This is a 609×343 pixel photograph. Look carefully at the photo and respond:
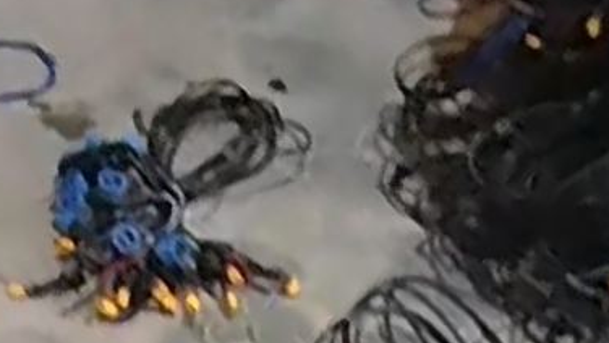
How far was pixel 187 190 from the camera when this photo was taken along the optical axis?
4.608 ft

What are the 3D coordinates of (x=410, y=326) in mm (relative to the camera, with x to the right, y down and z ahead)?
(106, 156, 1239)

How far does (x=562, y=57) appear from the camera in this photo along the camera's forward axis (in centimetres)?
134.4

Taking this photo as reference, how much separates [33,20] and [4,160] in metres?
0.321

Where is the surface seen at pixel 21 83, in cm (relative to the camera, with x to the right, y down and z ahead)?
(-36.2, -11.4, 154.4)

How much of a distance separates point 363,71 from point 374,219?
0.281m

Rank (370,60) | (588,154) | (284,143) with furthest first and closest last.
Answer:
(370,60), (284,143), (588,154)

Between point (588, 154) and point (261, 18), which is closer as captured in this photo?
point (588, 154)

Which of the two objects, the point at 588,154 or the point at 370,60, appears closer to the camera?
the point at 588,154

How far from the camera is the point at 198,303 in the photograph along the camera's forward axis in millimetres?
1274

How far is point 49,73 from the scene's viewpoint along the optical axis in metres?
1.579

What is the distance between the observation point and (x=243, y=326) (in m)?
1.282

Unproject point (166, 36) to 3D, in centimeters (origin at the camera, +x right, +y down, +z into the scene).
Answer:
(-19.4, -18.9, 170.7)

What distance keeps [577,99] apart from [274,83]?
465 mm

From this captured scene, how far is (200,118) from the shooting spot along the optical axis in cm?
152.3

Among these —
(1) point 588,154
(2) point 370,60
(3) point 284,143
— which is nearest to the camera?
(1) point 588,154

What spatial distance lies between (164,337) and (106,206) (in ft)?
0.540

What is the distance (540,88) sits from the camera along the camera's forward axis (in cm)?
136.9

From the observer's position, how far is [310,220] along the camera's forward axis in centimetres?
144.3

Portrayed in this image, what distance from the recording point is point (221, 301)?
50.74 inches

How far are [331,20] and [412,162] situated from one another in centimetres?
35.0

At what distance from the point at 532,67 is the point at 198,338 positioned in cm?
47.5
